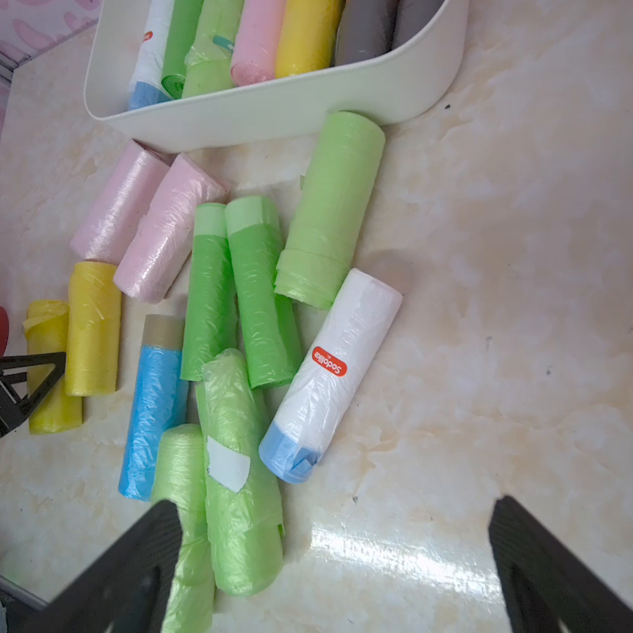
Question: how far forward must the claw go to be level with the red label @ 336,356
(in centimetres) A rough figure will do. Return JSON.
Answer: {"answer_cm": 14}

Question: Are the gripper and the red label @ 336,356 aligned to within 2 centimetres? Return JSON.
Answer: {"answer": false}

